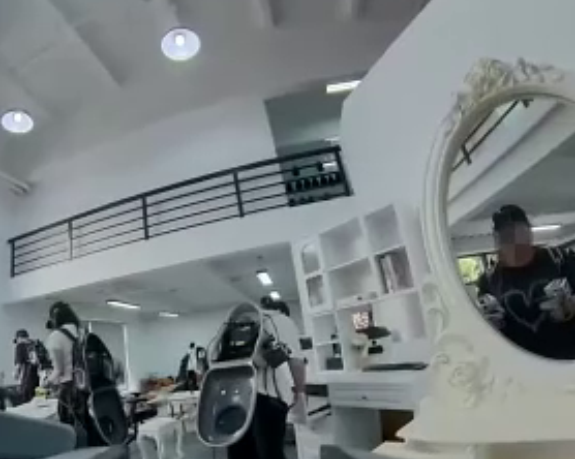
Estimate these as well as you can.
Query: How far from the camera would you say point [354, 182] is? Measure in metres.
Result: 4.176m.
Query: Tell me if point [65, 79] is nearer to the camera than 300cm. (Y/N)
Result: N.
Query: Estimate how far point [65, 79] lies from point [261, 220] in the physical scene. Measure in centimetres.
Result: 398.5cm.
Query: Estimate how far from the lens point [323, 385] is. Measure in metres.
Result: 2.026m.
